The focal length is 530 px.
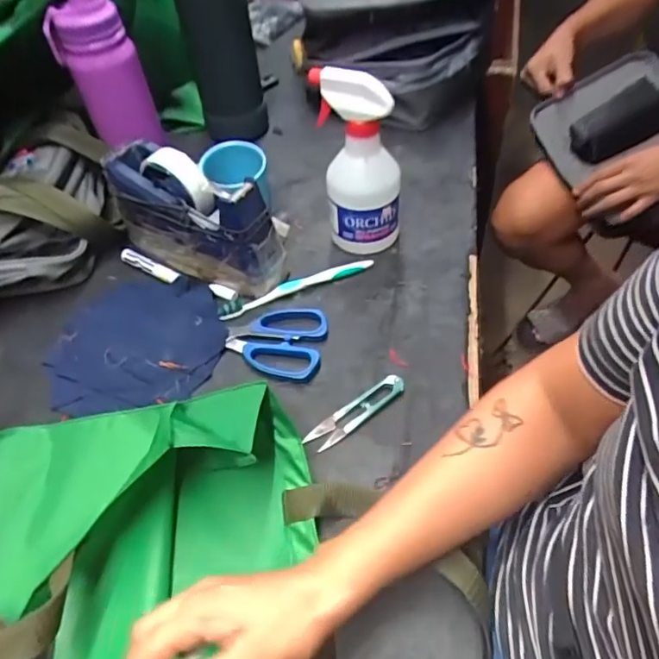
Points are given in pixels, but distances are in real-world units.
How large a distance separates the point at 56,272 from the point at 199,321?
17.4cm

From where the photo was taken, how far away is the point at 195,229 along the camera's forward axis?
544 millimetres

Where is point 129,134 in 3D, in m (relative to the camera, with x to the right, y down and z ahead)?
(-0.256, -0.250, 0.682)

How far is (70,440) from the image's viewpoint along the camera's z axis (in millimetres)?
470

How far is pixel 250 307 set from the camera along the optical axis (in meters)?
0.563

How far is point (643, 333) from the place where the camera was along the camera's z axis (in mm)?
283

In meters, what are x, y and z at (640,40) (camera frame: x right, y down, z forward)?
(0.621, -0.577, 1.064)

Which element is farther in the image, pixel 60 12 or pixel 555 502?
pixel 60 12

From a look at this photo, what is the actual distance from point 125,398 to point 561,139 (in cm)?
84.8

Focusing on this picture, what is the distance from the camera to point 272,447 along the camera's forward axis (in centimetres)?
43.7

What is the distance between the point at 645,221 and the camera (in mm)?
820

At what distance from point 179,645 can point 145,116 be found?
60.0cm

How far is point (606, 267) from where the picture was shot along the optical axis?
54.63 inches

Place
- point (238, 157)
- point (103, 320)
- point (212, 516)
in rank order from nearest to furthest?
point (212, 516), point (103, 320), point (238, 157)

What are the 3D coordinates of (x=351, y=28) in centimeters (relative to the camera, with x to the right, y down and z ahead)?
(3.1, -42.1, 74.4)

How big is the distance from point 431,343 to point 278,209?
0.925 ft

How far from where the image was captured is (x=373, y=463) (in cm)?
44.6

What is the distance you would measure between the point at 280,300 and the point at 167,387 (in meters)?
0.147

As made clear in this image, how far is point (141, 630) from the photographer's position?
31.0 centimetres

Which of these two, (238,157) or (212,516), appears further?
(238,157)

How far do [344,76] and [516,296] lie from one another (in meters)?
1.166

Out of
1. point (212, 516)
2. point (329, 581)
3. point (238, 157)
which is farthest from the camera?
point (238, 157)

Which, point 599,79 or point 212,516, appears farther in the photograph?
point 599,79
